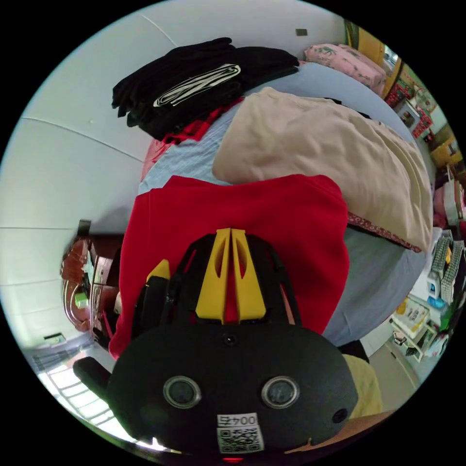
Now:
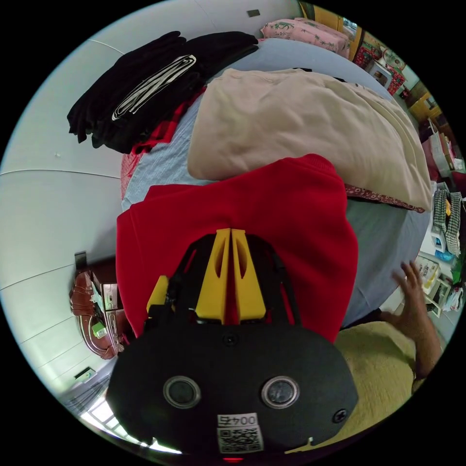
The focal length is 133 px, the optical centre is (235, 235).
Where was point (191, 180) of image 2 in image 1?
[210, 179]
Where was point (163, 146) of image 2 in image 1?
[192, 143]
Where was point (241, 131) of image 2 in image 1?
[265, 147]
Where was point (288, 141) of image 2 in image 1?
[303, 164]
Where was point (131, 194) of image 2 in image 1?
[151, 179]
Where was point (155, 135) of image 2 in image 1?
[187, 131]
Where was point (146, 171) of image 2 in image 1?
[170, 161]
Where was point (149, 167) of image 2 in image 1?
[174, 158]
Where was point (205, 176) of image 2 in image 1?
[225, 179]
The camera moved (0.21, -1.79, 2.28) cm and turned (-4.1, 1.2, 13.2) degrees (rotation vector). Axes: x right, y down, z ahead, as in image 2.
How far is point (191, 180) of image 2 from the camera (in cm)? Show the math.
In image 1: (210, 179)
Lens distortion: small
Without the rotation = (210, 179) rotated by (4.1, -1.2, -13.2) degrees = (193, 175)
Disparity in y = 175 - 180 = -5 px, too small to triangulate
Depth ~ 31.7 cm
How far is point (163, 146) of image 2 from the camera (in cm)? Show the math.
In image 1: (192, 143)
Lens distortion: too large to triangulate
Depth ~ 34.6 cm
